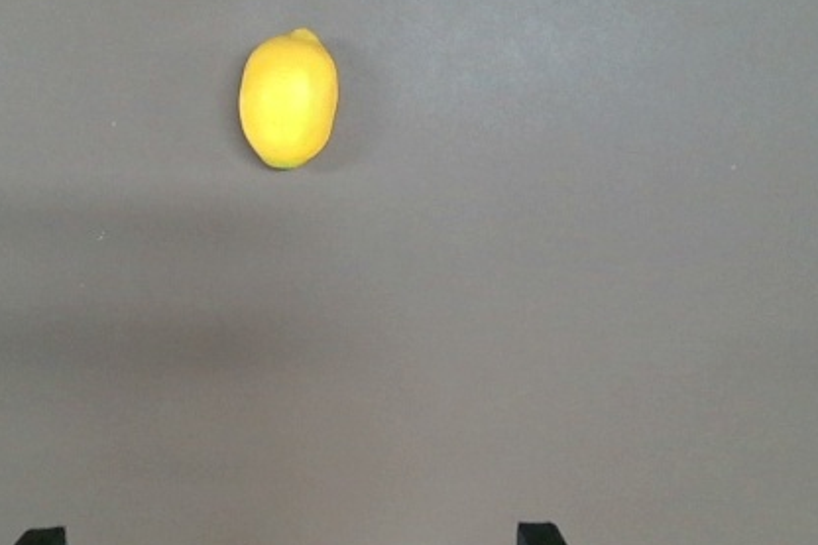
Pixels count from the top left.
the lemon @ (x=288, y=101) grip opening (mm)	62
